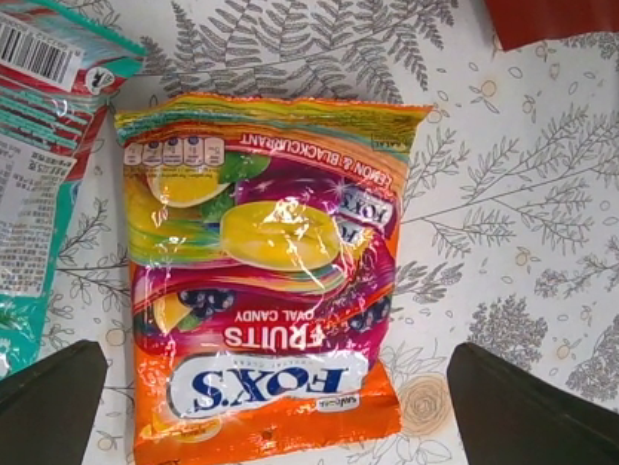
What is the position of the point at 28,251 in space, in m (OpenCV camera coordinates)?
(-0.111, 0.008, 0.224)

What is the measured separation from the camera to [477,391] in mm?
129

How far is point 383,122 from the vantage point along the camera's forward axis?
10.42 inches

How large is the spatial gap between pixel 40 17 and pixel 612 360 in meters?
0.370

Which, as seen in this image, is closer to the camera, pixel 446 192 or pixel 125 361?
pixel 125 361

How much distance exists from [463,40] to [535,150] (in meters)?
0.073

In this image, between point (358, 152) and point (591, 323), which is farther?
point (591, 323)

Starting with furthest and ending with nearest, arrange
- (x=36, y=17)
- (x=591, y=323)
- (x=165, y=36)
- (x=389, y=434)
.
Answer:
(x=591, y=323) > (x=389, y=434) > (x=165, y=36) > (x=36, y=17)

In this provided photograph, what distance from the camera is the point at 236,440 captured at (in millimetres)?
279

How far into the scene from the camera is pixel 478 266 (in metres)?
0.322

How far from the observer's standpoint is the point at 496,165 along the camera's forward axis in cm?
31.4

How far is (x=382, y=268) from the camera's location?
0.270m

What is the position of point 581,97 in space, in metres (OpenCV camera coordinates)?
(0.148, -0.073, 0.324)

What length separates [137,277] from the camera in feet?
0.795

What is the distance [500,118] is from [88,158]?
0.206 meters

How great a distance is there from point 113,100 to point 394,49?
13.2cm

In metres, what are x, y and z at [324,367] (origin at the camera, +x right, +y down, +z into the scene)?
(0.007, 0.064, 0.271)

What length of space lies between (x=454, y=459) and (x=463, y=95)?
21.1 cm

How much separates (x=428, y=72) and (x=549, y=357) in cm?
18.9

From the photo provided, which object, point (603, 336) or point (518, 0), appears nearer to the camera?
point (518, 0)

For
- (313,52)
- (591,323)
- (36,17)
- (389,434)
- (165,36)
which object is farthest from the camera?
(591,323)

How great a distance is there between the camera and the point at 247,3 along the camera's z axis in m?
0.257

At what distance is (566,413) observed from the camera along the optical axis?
0.309ft
